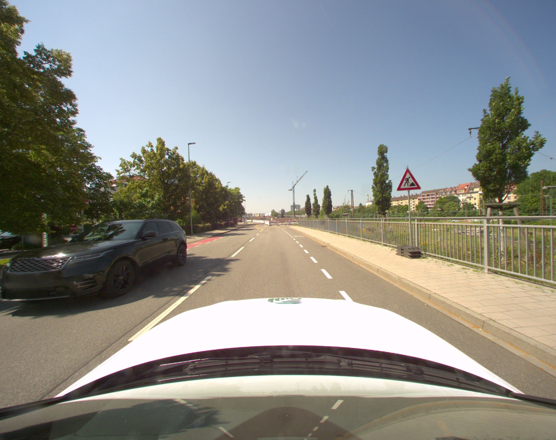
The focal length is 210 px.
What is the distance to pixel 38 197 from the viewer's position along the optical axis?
899 cm

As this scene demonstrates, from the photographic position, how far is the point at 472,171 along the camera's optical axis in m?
6.29

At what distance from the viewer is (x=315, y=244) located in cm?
1249

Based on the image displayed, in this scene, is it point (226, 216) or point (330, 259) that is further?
point (226, 216)

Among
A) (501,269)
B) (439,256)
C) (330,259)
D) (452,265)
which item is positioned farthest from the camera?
(330,259)

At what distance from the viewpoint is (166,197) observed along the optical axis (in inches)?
887

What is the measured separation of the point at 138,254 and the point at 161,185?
67.0ft

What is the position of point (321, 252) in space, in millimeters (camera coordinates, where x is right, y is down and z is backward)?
(1805, 1504, -9435)

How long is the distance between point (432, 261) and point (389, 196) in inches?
298

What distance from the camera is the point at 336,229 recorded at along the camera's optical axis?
17.4 meters

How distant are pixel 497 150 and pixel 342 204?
14.2m

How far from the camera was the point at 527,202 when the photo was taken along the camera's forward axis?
72.9 meters

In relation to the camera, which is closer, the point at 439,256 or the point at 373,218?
the point at 439,256

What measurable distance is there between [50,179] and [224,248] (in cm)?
731

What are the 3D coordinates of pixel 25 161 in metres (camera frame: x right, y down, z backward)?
(-9.79, -2.15, -7.94)

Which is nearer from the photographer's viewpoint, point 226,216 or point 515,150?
point 515,150

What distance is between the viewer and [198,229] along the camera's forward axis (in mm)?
25758

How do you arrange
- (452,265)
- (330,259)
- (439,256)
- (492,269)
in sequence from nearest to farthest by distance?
1. (492,269)
2. (452,265)
3. (439,256)
4. (330,259)

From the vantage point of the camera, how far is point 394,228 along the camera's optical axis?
29.1ft

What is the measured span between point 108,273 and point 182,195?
64.8 feet

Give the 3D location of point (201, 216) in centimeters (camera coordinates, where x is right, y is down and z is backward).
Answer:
(-1259, -35, -3237)

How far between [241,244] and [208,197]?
2482cm

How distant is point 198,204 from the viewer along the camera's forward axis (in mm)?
32539
